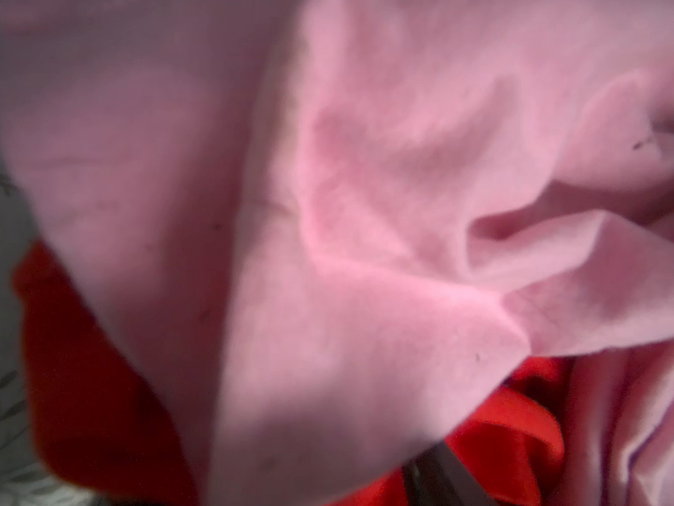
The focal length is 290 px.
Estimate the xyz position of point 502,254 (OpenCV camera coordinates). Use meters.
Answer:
(0.034, 0.000, 0.065)

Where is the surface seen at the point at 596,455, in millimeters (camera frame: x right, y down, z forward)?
(97, 72, 121)

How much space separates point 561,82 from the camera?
2.23 inches

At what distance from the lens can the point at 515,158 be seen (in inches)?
2.20

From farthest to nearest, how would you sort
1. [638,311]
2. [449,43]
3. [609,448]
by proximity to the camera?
[609,448]
[638,311]
[449,43]

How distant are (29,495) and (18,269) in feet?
0.208

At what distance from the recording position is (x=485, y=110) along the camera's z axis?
2.08 inches

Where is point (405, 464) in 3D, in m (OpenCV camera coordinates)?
(0.017, 0.050, 0.077)

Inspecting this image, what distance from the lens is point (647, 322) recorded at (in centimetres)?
7.4

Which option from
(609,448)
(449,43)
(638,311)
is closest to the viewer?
(449,43)

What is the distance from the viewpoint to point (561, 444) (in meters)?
0.119

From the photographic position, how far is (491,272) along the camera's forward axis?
2.61 inches

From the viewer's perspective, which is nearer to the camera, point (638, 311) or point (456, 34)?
point (456, 34)

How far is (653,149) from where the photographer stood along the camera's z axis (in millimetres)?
73

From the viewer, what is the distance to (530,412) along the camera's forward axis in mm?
107

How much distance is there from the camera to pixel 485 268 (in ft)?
0.213

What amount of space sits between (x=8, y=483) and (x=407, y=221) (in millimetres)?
129

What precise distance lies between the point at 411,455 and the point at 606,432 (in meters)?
0.100

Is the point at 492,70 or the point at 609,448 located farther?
the point at 609,448

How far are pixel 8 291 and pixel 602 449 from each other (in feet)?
0.683

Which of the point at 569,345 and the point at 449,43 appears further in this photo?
the point at 569,345

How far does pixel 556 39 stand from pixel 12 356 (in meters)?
0.148
